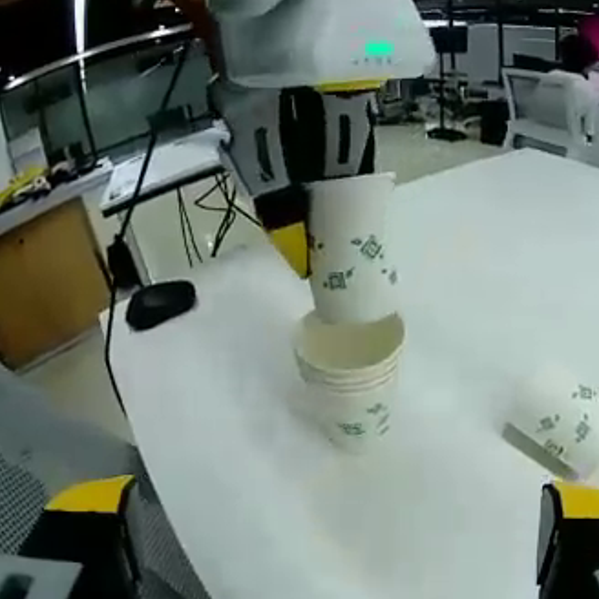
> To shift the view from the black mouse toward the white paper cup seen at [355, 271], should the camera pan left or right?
Right.
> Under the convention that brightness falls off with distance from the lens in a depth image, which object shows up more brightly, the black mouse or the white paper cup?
The white paper cup.
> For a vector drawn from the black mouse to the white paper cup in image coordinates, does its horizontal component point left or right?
Right.
